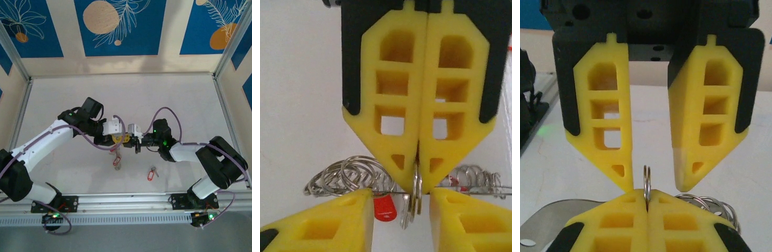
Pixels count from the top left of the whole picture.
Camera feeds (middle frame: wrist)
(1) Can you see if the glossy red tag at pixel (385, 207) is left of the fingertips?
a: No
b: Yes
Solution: b: Yes
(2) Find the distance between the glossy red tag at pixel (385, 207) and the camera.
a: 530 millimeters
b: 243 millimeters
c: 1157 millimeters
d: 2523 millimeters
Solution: b: 243 millimeters
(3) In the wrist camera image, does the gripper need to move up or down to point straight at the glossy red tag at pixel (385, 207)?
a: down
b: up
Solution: a: down
